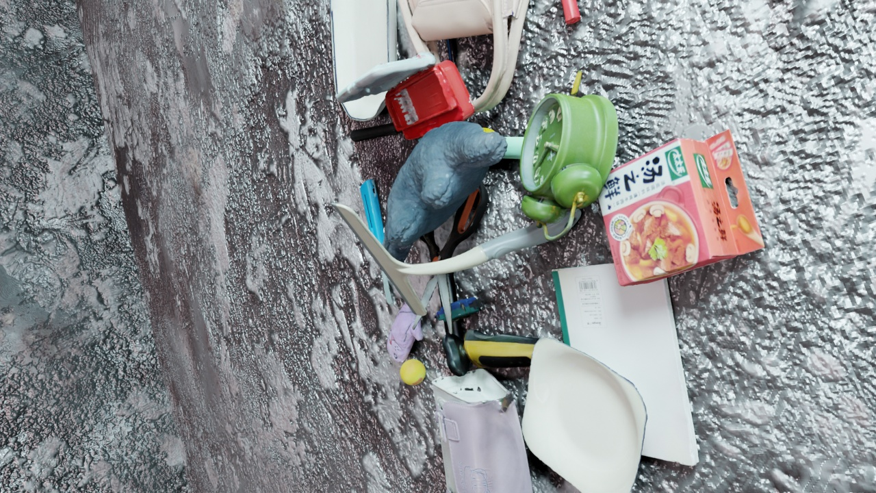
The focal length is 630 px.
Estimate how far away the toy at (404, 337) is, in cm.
98.2
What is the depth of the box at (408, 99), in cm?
80.2
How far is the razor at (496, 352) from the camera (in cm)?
81.1
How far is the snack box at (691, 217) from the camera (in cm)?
58.1
